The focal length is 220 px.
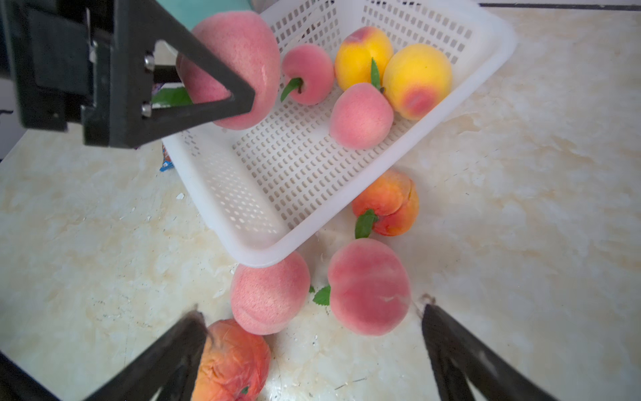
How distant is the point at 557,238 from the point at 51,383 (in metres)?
0.625

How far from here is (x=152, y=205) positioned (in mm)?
351

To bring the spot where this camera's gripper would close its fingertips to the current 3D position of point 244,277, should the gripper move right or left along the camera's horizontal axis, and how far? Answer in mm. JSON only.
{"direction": "left", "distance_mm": 65}

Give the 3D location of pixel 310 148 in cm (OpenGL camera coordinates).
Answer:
(-0.5, 6.4, -33.6)

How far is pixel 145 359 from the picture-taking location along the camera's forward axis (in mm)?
67

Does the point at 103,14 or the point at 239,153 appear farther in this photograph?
the point at 239,153

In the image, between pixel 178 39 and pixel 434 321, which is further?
pixel 178 39

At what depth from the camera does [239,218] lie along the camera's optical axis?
0.227 metres

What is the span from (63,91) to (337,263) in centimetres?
21.0

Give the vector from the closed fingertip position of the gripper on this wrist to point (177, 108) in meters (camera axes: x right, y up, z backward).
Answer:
(-0.081, 0.097, -0.037)

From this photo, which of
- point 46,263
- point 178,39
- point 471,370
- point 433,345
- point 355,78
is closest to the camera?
point 471,370

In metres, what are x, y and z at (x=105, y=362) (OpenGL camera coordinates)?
(-0.258, -0.195, -0.278)

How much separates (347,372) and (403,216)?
0.165m

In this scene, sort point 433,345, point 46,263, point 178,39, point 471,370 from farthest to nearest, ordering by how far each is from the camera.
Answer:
point 46,263, point 178,39, point 433,345, point 471,370

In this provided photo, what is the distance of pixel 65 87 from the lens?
0.099m

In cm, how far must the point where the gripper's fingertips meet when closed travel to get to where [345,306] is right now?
11.9

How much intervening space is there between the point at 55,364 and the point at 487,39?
633 mm

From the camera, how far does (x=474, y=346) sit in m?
0.068

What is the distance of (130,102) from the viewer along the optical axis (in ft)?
0.353

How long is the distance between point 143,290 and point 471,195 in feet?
1.462

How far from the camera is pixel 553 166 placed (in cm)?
27.9

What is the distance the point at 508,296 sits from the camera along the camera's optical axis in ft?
0.786

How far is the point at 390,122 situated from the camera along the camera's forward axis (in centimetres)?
27.7

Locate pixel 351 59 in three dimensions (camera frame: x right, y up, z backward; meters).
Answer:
(0.052, 0.168, -0.301)

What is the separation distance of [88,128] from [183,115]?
0.043 meters

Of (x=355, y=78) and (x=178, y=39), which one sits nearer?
(x=178, y=39)

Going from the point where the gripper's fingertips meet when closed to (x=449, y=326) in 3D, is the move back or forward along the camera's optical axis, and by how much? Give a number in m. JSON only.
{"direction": "back", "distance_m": 0.018}
